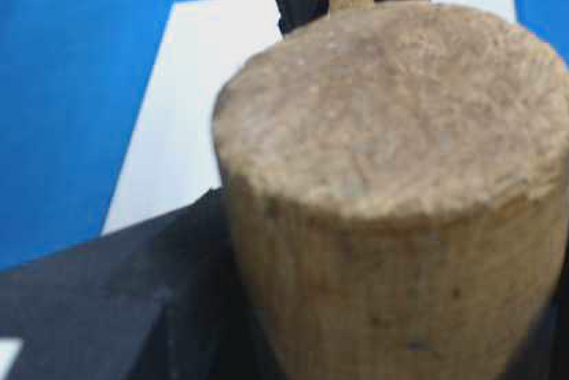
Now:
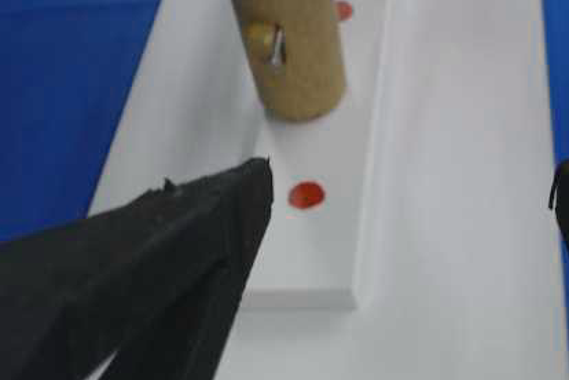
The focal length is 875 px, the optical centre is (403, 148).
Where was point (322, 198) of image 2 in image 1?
out of view
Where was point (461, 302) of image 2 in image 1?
out of view
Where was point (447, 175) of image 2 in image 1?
out of view
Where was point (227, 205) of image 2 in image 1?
on the gripper
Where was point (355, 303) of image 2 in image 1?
out of view
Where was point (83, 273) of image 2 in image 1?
on the gripper
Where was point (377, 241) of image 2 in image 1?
out of view
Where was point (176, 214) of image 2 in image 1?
on the gripper
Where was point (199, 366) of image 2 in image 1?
on the gripper
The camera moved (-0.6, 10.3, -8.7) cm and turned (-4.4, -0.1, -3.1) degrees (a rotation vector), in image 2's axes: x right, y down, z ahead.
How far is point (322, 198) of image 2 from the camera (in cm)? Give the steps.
Match in image 1: out of view, so can't triangulate
Estimated depth: about 40.3 cm
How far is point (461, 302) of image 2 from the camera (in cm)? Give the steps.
Match in image 1: out of view, so can't triangulate
Estimated depth: about 37.8 cm
